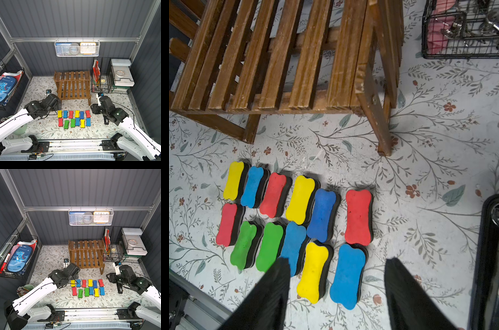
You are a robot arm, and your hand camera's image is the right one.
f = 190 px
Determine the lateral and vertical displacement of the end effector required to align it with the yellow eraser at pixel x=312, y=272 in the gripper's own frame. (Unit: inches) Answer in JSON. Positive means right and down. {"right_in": -1.5, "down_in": 6.6}
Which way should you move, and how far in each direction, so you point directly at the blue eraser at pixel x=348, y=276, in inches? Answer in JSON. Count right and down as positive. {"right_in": 0.5, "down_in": 6.1}
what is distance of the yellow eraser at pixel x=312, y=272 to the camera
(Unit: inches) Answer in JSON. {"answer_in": 10.6}
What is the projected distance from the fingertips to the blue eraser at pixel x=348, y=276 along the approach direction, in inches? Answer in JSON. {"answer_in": 3.9}
